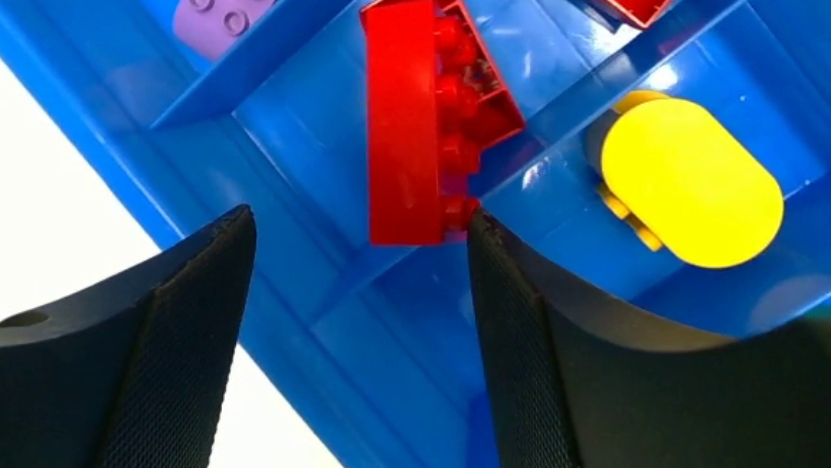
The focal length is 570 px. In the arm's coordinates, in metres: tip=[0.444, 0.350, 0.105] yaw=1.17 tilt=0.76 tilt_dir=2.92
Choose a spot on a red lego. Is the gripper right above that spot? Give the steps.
Red lego: pixel (419, 127)
Where the gripper would land: (359, 219)
Gap right in the picture ~ 0.016 m
Gap up in the picture ~ 0.024 m
Picture right, in the arm's axes = (cos(yaw), sin(yaw)) = (cos(1.17), sin(1.17)) = (0.390, 0.921)
Picture up, in the arm's axes = (-sin(yaw), cos(yaw)) = (-0.921, 0.390)
Move = gap right * picture right + gap up * picture up = 0.016 * (0.390, 0.921) + 0.024 * (-0.921, 0.390) = (-0.016, 0.024) m
Target = tip + move = (0.444, 0.350) + (-0.016, 0.024) = (0.428, 0.374) m
Distance to move = sqrt((-0.016)**2 + 0.024**2) = 0.029 m
Lined up (within 0.02 m)? 0.029 >= 0.02, so no
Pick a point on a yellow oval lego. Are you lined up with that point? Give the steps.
Yellow oval lego: pixel (690, 180)
Where the gripper would land: (359, 219)
Gap right in the picture ~ 0.098 m
Gap up in the picture ~ 0.005 m
Picture right, in the arm's axes = (cos(yaw), sin(yaw)) = (cos(1.17), sin(1.17)) = (0.390, 0.921)
Picture up, in the arm's axes = (-sin(yaw), cos(yaw)) = (-0.921, 0.390)
Move = gap right * picture right + gap up * picture up = 0.098 * (0.390, 0.921) + 0.005 * (-0.921, 0.390) = (0.034, 0.092) m
Target = tip + move = (0.444, 0.350) + (0.034, 0.092) = (0.478, 0.442) m
Distance to move = sqrt(0.034**2 + 0.092**2) = 0.098 m
Lined up (within 0.02 m)? 0.098 >= 0.02, so no
